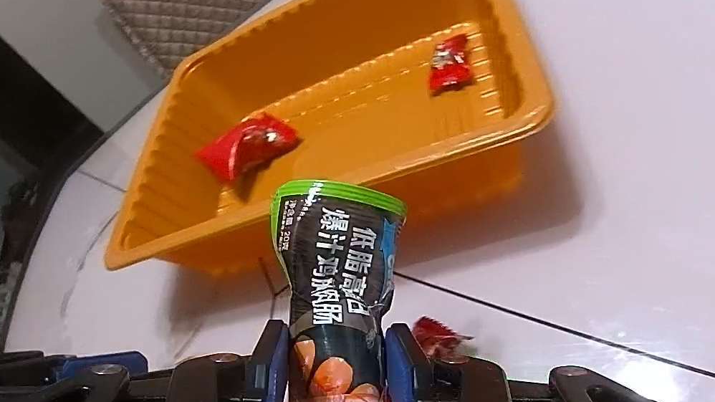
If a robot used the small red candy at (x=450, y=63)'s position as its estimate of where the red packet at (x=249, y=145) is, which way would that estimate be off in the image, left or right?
right
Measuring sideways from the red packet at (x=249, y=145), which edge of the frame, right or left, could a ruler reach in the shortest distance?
left
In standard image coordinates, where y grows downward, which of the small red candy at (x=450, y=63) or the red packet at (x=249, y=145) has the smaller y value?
the small red candy
